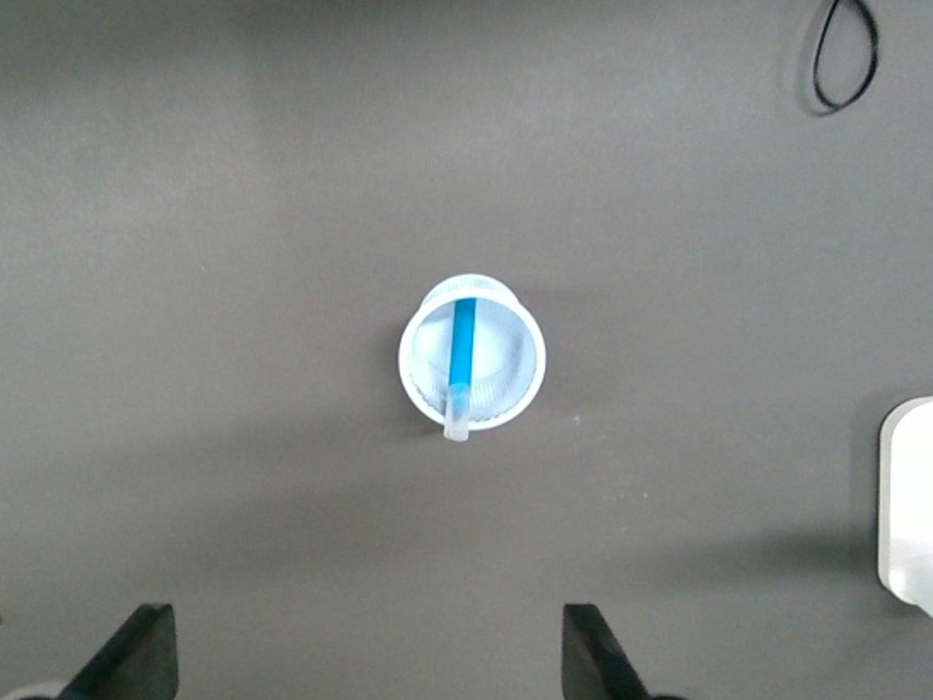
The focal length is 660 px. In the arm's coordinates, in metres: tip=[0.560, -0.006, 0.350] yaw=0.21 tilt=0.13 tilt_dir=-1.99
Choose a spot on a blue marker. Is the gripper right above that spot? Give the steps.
Blue marker: at (457, 408)
Going straight down, the gripper lands at: (409, 398)
Gap right in the image: about 0.029 m
Gap up in the image: about -0.006 m
Image right, in the arm's axes = (cos(yaw), sin(yaw)) = (cos(0.21), sin(0.21)) = (0.978, 0.208)
Image up, in the arm's axes = (-sin(yaw), cos(yaw)) = (-0.208, 0.978)
Move = gap right * image right + gap up * image up = 0.029 * (0.978, 0.208) + (-0.006) * (-0.208, 0.978) = (0.030, 0.000) m
Goal = tip + move = (0.560, -0.006) + (0.030, 0.000) = (0.590, -0.006) m
Length of the move = sqrt(0.030^2 + 0.000^2) = 0.030 m
Lined up (within 0.02 m)? 0.030 >= 0.02, so no
